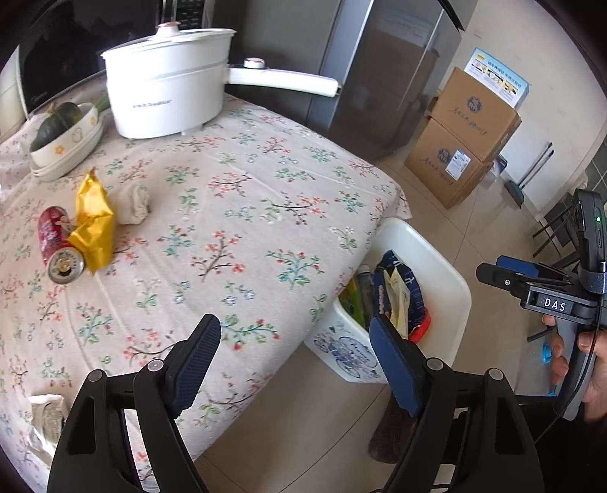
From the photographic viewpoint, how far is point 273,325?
193mm

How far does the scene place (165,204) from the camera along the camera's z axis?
0.780 ft

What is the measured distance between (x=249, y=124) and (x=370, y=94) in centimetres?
36.6

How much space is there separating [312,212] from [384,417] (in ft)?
1.650

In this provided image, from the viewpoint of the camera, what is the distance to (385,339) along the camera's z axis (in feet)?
0.295

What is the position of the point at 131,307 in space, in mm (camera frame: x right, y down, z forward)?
(-153, 48, 171)

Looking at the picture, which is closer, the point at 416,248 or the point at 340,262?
the point at 340,262

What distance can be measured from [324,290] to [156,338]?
0.163m

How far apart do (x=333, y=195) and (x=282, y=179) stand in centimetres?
7.0

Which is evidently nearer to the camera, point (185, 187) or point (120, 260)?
point (120, 260)

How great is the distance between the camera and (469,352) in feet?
1.869

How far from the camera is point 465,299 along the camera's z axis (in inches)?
12.84

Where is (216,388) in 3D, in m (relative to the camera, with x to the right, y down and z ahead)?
(-0.064, 0.105, 0.155)

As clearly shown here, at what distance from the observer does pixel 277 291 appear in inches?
8.31

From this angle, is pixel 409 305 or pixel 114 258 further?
pixel 409 305

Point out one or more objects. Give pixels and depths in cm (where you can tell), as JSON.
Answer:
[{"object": "gold wrapper", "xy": [93, 224]}, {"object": "crumpled tissue", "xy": [133, 201], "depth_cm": 20.4}, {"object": "white bin", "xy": [452, 281], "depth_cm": 35.3}, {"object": "torn wrapper", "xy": [46, 417]}, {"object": "red can", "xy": [57, 247]}, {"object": "white pot", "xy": [167, 99], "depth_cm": 24.2}]

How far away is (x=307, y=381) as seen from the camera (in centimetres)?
44.7

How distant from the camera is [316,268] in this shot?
23.2cm
